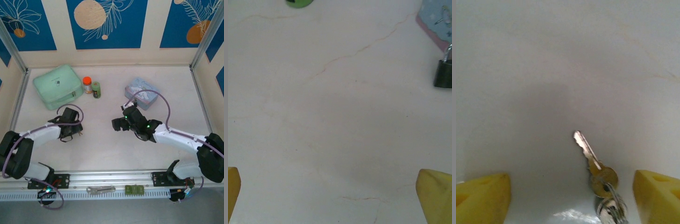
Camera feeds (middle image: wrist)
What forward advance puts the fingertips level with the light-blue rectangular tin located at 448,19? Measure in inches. Around 5.8 in
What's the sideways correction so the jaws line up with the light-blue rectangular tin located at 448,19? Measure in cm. 12.7 cm right
